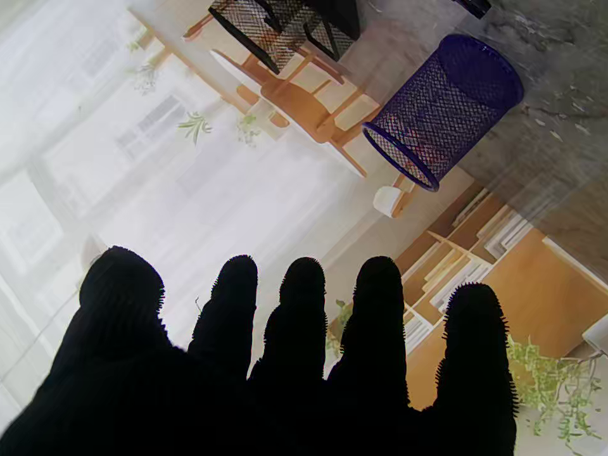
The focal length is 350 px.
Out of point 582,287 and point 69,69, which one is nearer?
point 582,287

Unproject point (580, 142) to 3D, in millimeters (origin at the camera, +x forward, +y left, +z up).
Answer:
(278, -215, 66)

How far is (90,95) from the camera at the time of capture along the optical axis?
742mm

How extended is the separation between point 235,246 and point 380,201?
0.843ft

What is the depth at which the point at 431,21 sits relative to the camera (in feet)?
0.956

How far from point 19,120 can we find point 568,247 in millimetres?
1084

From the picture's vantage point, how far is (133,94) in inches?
28.49

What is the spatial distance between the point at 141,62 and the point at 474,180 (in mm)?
705

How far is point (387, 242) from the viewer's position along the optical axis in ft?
1.847

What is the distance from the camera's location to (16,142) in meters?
0.741

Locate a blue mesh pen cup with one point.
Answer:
(442, 107)

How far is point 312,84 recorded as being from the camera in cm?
64.1

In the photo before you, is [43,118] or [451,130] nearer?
[451,130]

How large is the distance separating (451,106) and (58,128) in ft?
2.664

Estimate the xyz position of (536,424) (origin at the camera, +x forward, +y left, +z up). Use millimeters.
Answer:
(514, -339, -287)

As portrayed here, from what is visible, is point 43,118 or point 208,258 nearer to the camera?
point 208,258

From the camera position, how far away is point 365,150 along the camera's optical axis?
59.9 cm

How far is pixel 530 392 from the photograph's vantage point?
51.6 cm
